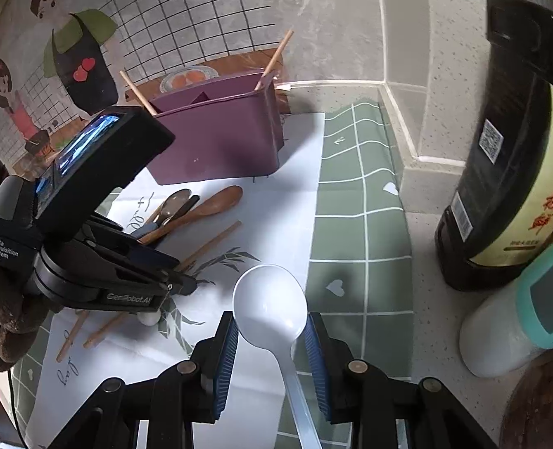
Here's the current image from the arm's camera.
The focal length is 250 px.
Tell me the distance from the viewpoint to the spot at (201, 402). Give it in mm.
61 mm

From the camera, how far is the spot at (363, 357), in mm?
147 mm

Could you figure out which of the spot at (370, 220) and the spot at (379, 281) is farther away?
the spot at (370, 220)

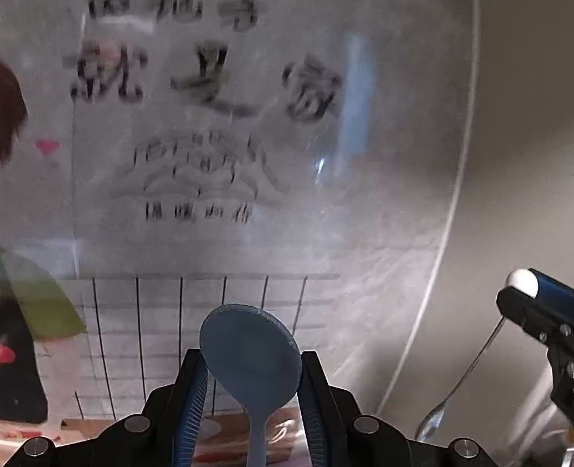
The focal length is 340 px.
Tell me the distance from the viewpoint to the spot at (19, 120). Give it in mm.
199 mm

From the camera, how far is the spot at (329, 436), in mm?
72 mm

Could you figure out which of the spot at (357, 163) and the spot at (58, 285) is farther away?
the spot at (357, 163)

